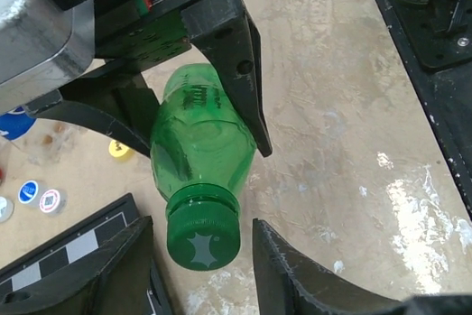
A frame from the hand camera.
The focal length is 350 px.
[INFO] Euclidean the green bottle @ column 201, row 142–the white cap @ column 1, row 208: 0.379 meters
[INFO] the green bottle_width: 0.050 meters
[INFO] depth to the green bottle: 0.167 meters
